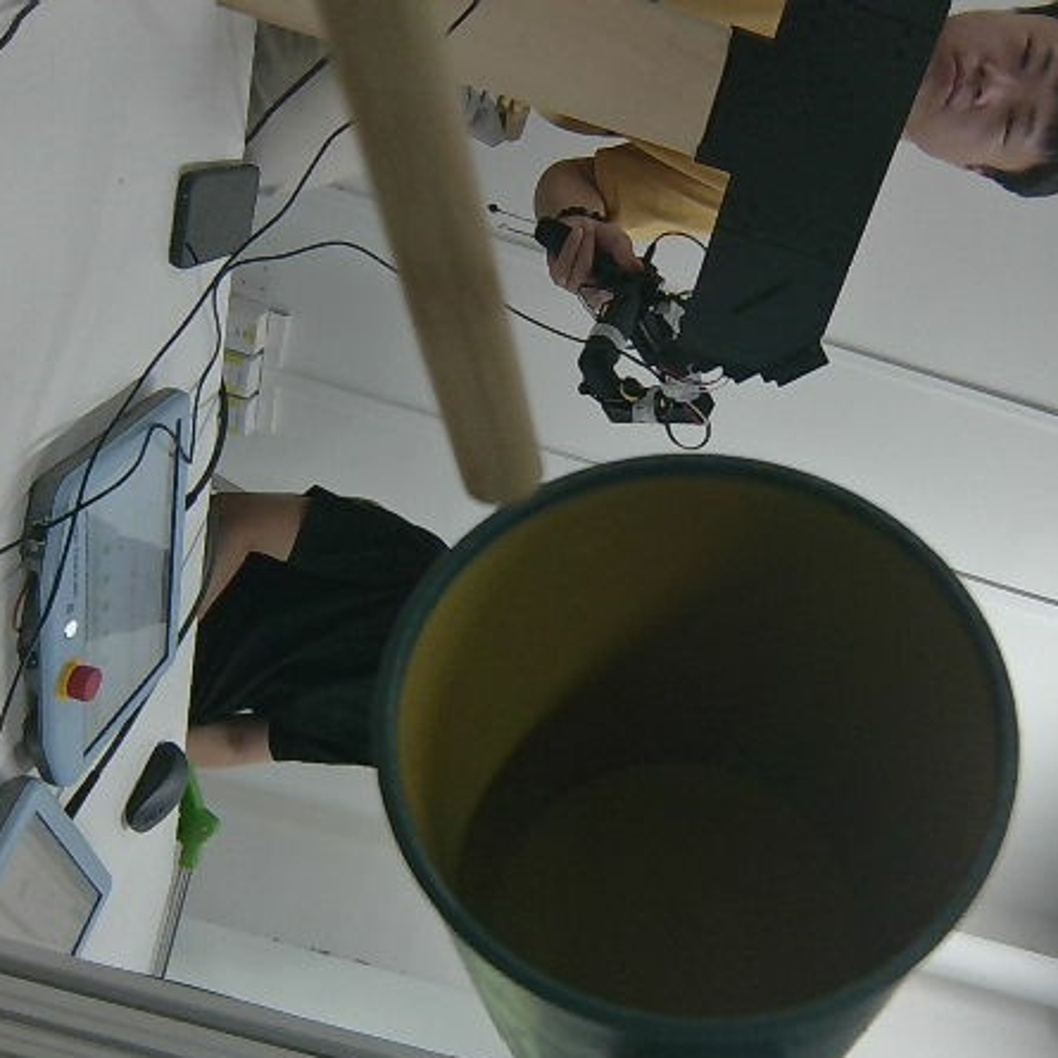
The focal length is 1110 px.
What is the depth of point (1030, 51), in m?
1.186
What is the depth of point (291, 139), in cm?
104.0
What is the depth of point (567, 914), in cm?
18.8
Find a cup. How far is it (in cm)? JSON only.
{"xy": [712, 909], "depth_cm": 18.6}
